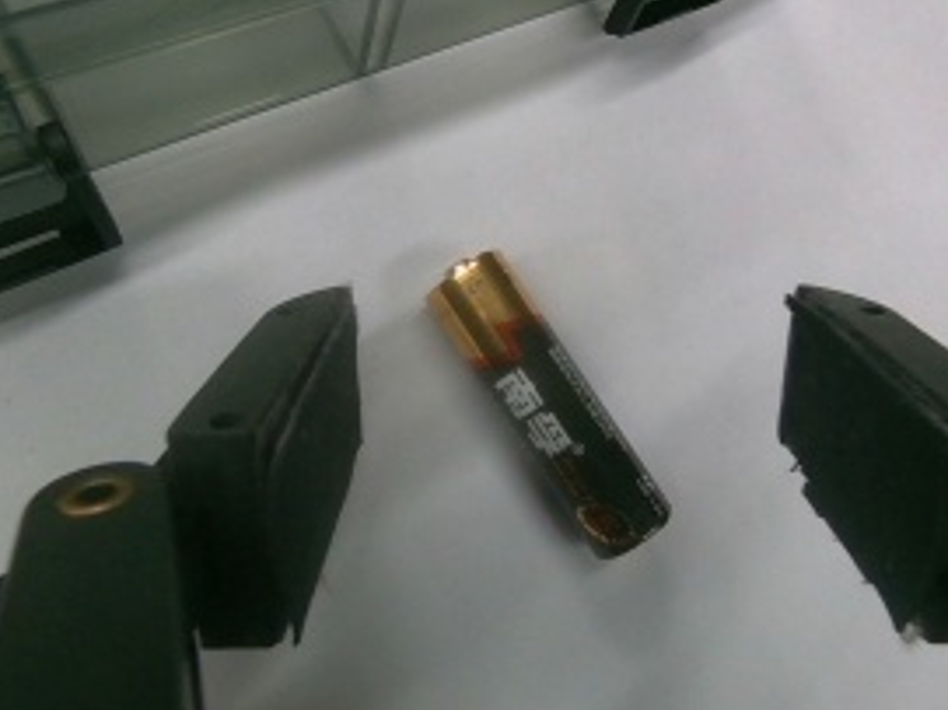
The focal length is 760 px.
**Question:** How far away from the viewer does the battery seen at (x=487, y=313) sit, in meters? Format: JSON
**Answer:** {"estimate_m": 0.114}

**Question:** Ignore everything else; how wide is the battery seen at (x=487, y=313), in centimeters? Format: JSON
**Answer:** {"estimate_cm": 1.3}

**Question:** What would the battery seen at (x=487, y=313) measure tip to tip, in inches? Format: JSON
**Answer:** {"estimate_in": 1.9}

